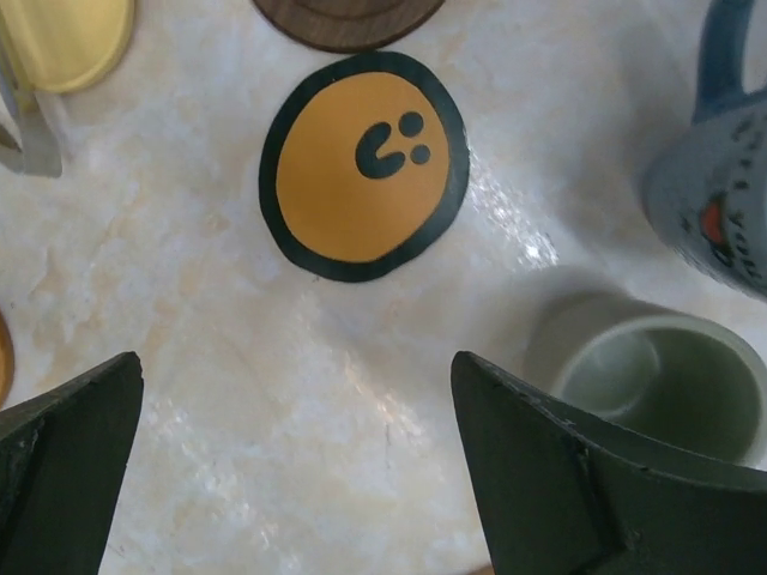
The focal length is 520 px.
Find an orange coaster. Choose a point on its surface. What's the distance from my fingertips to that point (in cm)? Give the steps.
Where the fingertips would meet: at (296, 362), depth: about 14.9 cm
Orange coaster: at (364, 156), depth: about 20.7 cm
Ahead = object depth - fingertip depth = 20.7 - 14.9 = 5.8 cm
Right of the fingertips: about 2.6 cm
Down from the fingertips: about -7.4 cm
Distance = sqrt(ahead^2 + right^2 + down^2) = sqrt(5.8^2 + 2.6^2 + (-7.4)^2) = 9.8 cm
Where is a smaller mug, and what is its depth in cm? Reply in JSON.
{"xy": [644, 364], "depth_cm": 19.9}
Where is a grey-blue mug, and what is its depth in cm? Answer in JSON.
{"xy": [731, 182], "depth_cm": 12.5}
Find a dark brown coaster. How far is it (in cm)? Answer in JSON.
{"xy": [343, 26], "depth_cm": 19.5}
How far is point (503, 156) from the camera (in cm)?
20.1
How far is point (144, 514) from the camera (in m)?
0.254
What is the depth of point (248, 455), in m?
0.240
